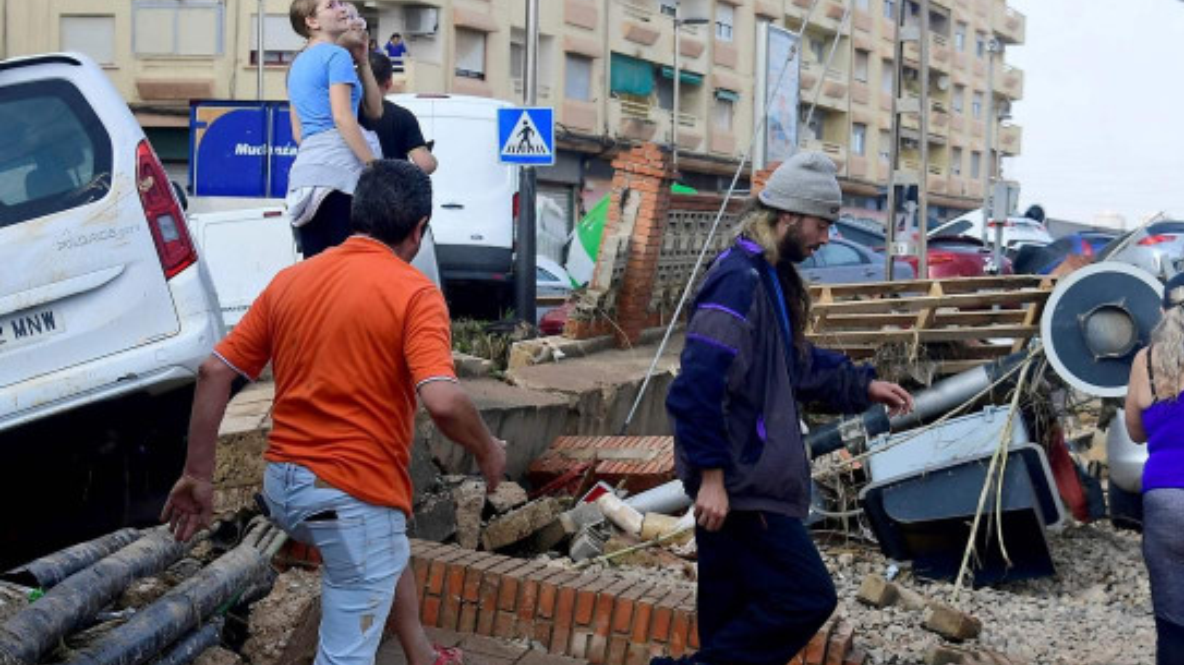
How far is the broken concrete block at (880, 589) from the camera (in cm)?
829.7
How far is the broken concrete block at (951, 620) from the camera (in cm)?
762.5
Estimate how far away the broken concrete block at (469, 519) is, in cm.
761.7
